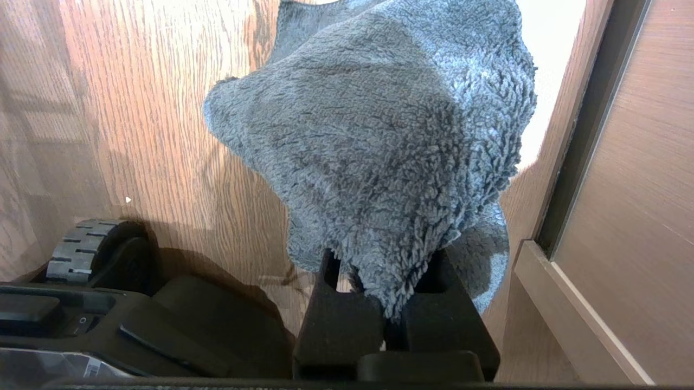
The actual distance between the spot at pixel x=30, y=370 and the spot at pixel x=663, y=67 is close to 62 centimeters.
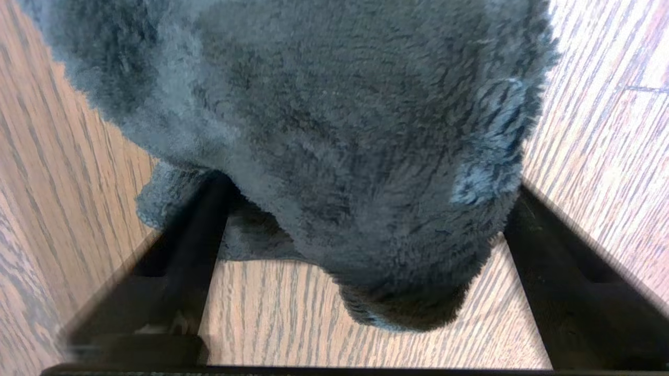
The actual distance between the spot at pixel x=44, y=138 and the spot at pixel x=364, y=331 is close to 19 centimeters.
